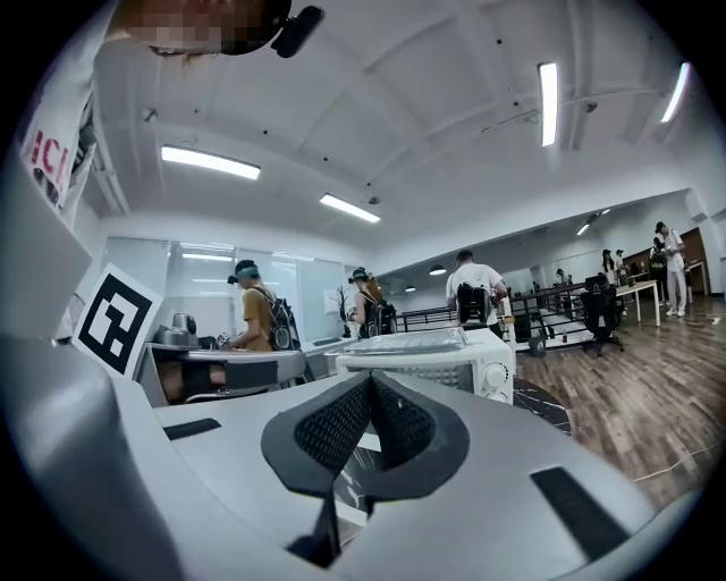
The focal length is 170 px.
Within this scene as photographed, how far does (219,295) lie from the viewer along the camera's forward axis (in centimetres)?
228.0

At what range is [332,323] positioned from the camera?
3325mm

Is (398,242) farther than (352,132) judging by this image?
Yes

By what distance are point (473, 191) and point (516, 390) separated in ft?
11.970

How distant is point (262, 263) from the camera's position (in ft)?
9.373

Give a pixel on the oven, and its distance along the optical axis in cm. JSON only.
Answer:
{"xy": [437, 358], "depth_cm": 33.0}

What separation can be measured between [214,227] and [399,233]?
3880 mm

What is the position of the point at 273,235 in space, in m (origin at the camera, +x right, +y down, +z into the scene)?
(-1.923, -1.089, 3.062)

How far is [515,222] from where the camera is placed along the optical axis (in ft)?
7.902

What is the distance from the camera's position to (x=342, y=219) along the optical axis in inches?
141.43

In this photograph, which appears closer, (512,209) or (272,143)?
(272,143)

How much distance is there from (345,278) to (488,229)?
3101 mm

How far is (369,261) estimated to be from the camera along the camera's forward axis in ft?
14.659

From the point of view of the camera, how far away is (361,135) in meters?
2.151

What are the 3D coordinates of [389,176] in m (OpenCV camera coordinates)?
(0.377, -2.251, 3.018)

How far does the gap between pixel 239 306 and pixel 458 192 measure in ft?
15.078

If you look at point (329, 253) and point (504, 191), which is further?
point (329, 253)

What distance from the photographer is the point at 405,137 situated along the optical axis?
224.2 cm
